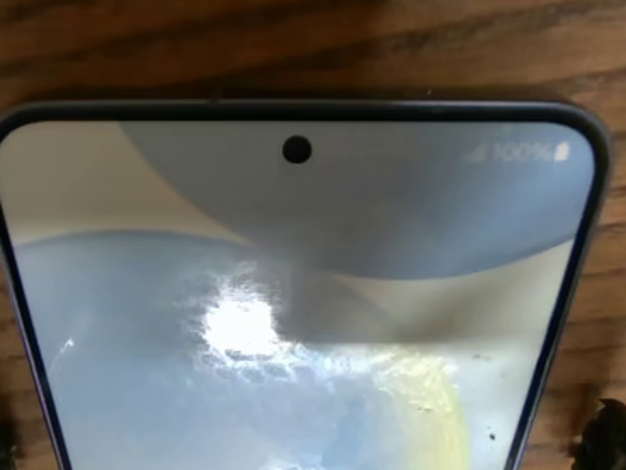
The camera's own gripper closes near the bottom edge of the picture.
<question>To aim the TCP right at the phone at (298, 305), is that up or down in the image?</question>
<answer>Up.</answer>
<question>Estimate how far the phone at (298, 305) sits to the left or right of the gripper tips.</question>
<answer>Right: 3 mm.</answer>
